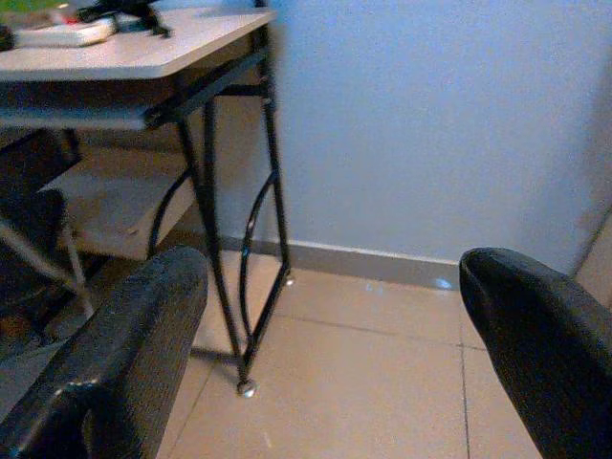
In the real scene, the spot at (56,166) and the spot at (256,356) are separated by 75.8 cm, point to point.
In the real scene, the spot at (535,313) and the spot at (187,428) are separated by 89.4 cm, point to point.
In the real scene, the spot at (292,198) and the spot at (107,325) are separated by 94.0 cm, point to point.
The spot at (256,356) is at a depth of 91.4 cm.
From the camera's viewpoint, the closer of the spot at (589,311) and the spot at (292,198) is the spot at (589,311).
